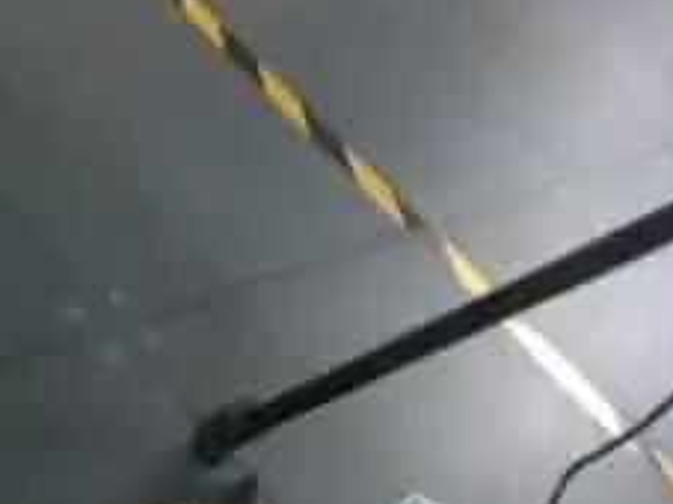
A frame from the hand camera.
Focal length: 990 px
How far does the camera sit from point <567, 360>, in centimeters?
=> 120
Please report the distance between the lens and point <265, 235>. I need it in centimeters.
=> 108
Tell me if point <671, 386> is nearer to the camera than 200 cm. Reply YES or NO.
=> YES
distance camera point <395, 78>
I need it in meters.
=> 1.64
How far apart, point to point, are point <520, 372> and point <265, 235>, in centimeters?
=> 33
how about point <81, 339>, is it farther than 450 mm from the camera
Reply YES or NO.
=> YES
